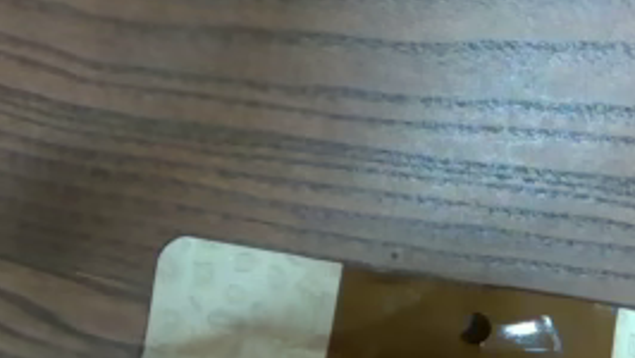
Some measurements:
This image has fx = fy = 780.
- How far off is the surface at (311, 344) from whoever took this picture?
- 7.3 in from the camera.
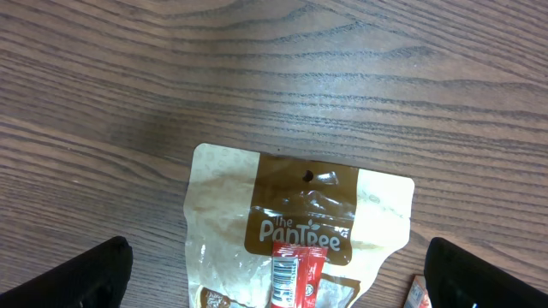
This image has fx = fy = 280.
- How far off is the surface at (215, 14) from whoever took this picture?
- 6.7 in from the camera.
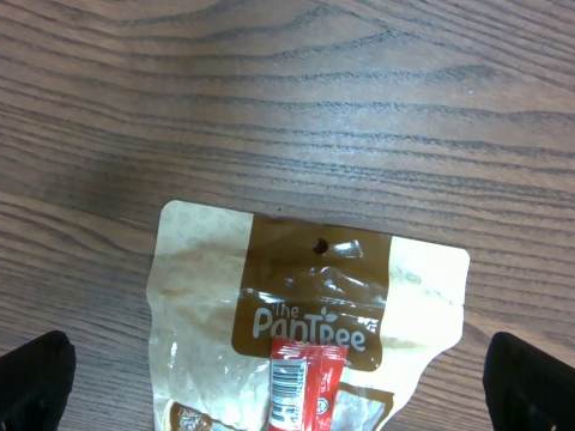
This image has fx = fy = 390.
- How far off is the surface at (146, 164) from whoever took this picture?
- 7.1 in from the camera.
